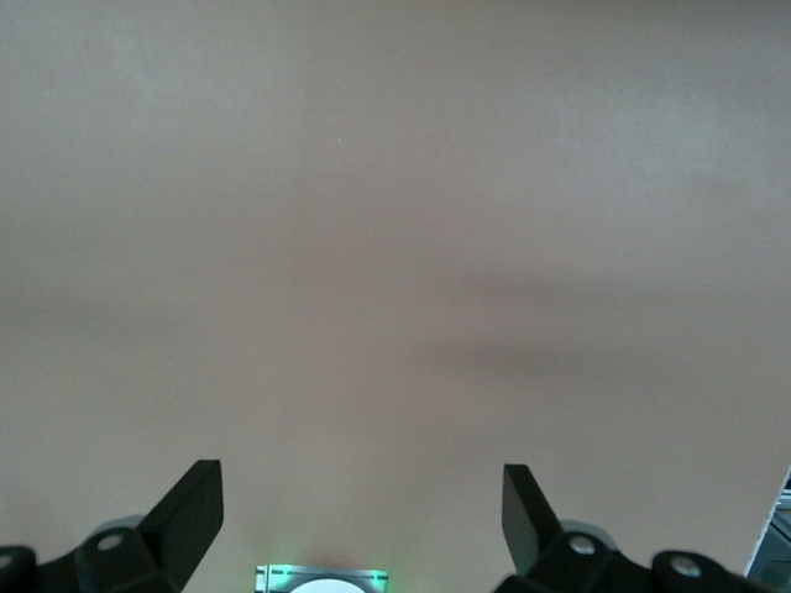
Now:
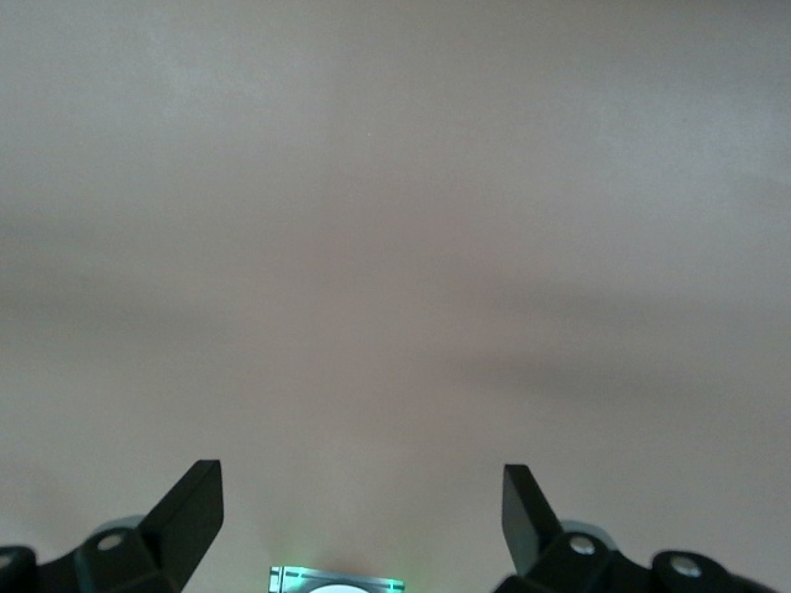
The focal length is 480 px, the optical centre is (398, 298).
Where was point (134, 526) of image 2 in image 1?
on the gripper
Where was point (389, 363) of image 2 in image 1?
[366, 362]
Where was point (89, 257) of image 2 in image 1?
[61, 268]
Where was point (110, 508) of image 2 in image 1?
[91, 517]
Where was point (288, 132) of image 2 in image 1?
[259, 140]
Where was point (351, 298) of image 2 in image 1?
[327, 300]
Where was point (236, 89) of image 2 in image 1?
[206, 98]
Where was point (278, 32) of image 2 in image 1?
[246, 41]
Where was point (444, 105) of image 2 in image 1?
[411, 111]
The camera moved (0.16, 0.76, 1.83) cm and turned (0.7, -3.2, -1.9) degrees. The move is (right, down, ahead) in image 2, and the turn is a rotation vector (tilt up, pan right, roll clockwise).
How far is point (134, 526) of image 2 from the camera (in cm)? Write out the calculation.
Same point in image 1: it moves with the camera, so can't triangulate
Depth by eye ~ 11.3 cm
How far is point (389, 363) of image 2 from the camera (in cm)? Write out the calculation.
Same point in image 1: (366, 362)
Lens distortion: small
Without the rotation = (366, 362) rotated by (-0.7, 3.2, 1.9) degrees = (391, 367)
Parallax in y = 367 - 363 = 4 px, too small to triangulate
Depth by eye ~ 60.1 cm
